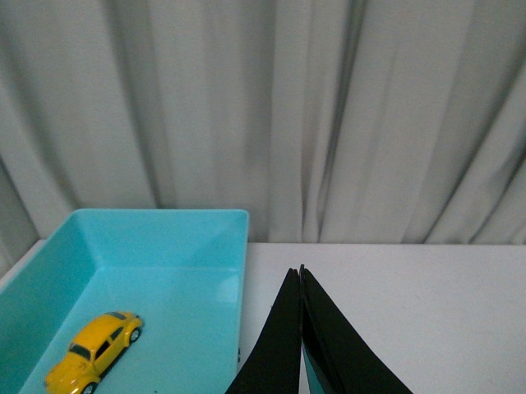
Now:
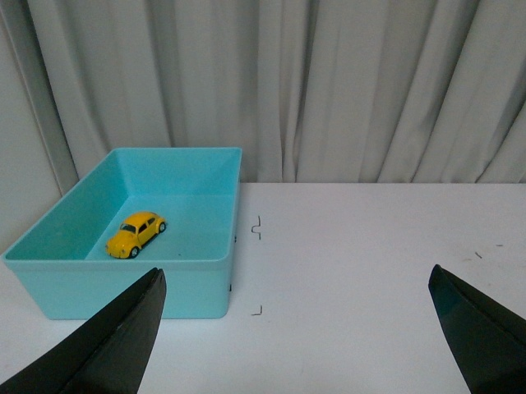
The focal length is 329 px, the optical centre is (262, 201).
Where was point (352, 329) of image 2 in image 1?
hidden
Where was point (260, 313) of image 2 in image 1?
hidden
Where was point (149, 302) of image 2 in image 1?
on the gripper
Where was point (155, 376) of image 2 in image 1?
out of view
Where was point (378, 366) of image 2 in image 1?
out of view
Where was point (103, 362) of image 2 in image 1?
on the gripper
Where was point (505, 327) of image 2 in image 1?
on the gripper
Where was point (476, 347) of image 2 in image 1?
on the gripper
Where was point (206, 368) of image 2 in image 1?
out of view
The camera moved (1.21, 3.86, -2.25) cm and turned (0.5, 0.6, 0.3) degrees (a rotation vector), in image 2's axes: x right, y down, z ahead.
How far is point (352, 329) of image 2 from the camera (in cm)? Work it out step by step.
Same point in image 1: hidden, so can't triangulate
Depth ≈ 39.2 cm
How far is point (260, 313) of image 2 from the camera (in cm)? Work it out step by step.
Same point in image 1: hidden, so can't triangulate
Depth ≈ 41.0 cm
